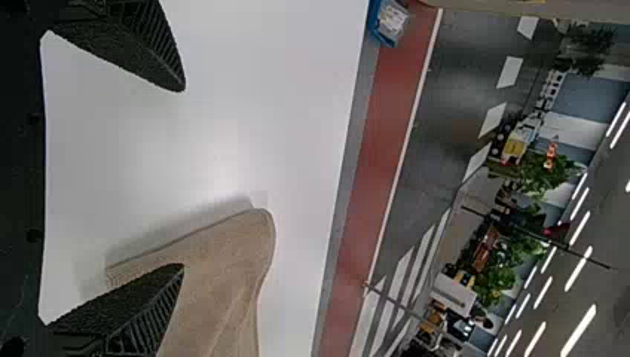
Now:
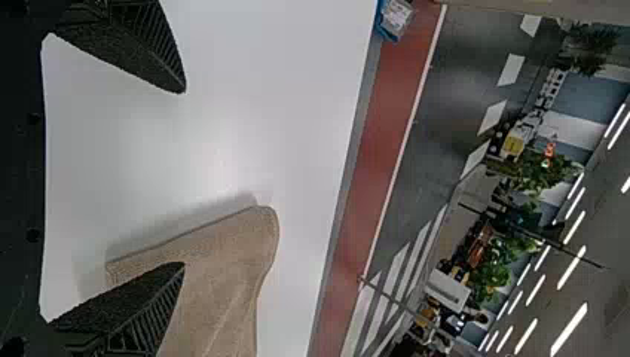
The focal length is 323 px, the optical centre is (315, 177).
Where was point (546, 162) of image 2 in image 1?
[548, 163]
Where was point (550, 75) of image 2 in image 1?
[549, 76]
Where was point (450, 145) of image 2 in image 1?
[451, 148]
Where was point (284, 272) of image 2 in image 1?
[285, 272]
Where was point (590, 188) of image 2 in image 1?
[594, 188]
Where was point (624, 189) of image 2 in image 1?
[628, 189]
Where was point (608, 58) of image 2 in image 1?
[607, 58]
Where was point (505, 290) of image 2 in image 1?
[512, 294]
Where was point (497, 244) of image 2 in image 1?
[502, 247]
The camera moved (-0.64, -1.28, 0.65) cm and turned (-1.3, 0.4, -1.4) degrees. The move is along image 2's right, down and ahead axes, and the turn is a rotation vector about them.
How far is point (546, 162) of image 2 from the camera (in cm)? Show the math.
Same point in image 1: (548, 163)
Lens distortion: small
Without the rotation = (548, 163) rotated by (1.3, -0.4, 1.4) degrees = (545, 161)
Shift in x = 545 - 546 = -1 px, too small to triangulate
Estimated depth ~ 723.3 cm
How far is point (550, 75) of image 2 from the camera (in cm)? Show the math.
Same point in image 1: (549, 76)
Lens distortion: small
Without the rotation = (549, 76) rotated by (1.3, -0.4, 1.4) degrees = (550, 74)
Shift in y = 74 - 75 = -1 px, too small to triangulate
Estimated depth ~ 975.1 cm
